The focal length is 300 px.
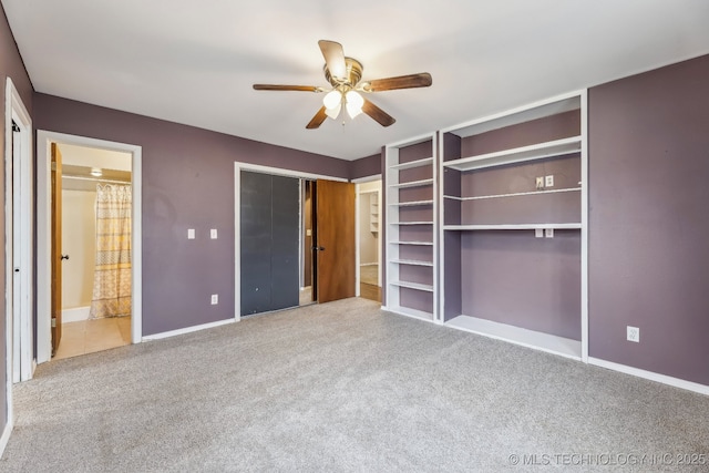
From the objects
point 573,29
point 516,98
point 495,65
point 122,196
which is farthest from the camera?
point 122,196

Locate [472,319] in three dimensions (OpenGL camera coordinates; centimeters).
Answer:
(148, -105, -381)

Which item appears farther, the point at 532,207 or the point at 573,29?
the point at 532,207

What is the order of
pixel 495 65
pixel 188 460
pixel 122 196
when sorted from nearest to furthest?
pixel 188 460 → pixel 495 65 → pixel 122 196

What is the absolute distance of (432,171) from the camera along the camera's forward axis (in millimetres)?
4043

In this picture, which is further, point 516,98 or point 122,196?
point 122,196

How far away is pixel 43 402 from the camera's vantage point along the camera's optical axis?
2.07 meters

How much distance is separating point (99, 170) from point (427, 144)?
168 inches

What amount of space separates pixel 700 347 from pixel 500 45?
2.56m

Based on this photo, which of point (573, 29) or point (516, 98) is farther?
point (516, 98)

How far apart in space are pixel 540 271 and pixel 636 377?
1174 mm

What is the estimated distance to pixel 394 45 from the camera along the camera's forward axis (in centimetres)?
203

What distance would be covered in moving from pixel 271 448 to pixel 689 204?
3248 mm

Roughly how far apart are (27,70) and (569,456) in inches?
175

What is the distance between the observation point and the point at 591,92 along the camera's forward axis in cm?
262

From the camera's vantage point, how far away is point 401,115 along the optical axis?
10.6 ft

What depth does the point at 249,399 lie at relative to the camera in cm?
211

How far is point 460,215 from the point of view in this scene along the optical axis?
3.93 meters

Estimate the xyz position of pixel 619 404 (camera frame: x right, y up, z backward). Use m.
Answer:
(1.77, -1.12, -2.02)

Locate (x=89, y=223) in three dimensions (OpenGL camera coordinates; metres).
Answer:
(-3.67, 0.18, -4.19)

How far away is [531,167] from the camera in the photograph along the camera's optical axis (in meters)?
3.33

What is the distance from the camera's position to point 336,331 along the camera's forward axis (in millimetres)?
3500

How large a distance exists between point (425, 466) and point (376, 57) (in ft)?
8.24
